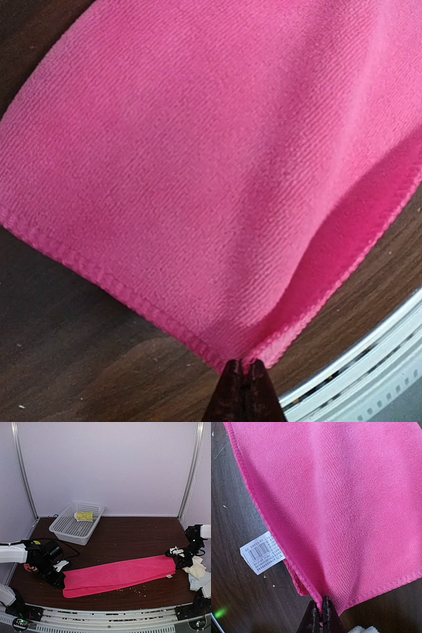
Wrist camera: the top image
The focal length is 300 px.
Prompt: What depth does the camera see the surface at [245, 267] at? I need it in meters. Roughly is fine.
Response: 0.11 m.

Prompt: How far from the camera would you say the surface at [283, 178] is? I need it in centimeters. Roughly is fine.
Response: 10 cm.

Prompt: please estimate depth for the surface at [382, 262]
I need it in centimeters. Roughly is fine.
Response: 14 cm.

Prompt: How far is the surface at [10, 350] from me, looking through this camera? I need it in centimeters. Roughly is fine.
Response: 11 cm.

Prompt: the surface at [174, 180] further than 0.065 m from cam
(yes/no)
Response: Yes.

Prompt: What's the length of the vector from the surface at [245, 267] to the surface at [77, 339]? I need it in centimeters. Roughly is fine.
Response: 8 cm.

